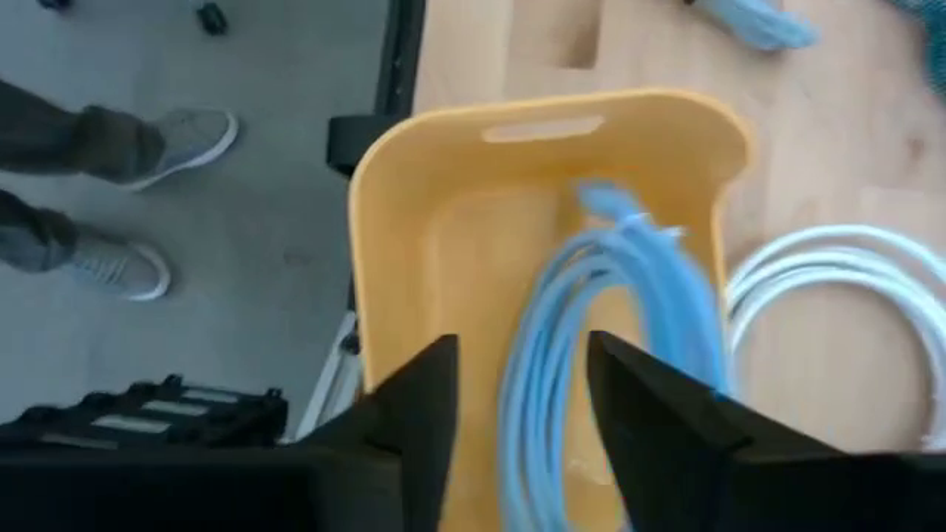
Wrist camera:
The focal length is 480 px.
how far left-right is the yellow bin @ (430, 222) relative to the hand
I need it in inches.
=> 1.3 in to the left
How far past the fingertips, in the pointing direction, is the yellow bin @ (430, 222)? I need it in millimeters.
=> Approx. 125 mm
